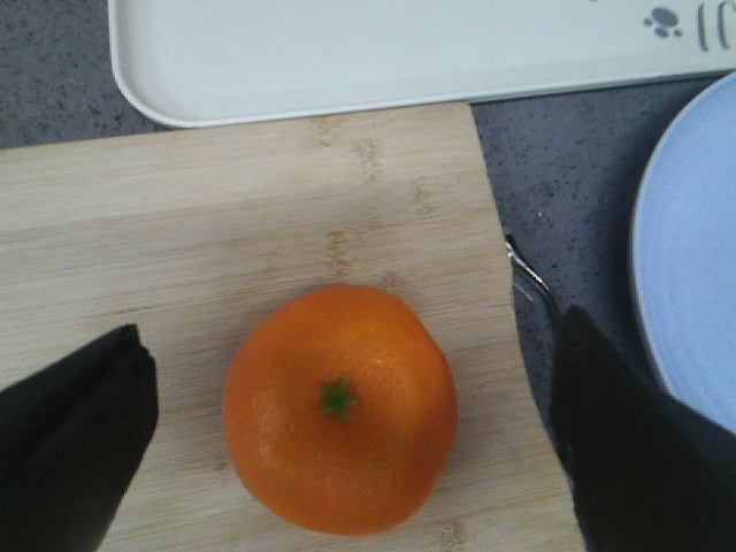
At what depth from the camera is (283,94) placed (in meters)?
0.257

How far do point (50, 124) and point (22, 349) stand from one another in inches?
3.80

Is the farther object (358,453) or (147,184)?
(147,184)

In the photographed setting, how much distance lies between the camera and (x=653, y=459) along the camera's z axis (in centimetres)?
7.4

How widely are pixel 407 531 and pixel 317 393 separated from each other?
0.261 ft

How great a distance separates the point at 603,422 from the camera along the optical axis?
0.282 feet

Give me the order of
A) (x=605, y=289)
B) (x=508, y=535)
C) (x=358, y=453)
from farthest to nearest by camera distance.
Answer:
1. (x=605, y=289)
2. (x=508, y=535)
3. (x=358, y=453)

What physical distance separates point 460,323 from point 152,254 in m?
0.123

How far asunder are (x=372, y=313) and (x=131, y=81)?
0.504ft

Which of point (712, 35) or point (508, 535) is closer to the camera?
point (508, 535)

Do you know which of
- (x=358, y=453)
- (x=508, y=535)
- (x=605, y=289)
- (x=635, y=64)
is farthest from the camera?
(x=635, y=64)

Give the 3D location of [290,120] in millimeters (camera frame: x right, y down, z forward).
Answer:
(-33, -55, 239)

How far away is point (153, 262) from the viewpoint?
218 mm

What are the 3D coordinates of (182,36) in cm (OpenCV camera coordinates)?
(-8.6, -9.8, 26.0)

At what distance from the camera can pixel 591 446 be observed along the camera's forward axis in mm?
89

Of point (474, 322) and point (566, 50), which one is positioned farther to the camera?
point (566, 50)

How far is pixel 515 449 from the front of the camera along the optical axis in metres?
0.215

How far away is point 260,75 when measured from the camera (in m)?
0.259

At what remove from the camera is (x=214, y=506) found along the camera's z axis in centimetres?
19.8

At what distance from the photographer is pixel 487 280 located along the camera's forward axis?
0.232 meters

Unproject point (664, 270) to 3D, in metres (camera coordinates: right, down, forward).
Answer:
(0.131, 0.009, 0.251)

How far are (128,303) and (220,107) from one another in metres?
0.094

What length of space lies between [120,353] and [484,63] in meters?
0.231
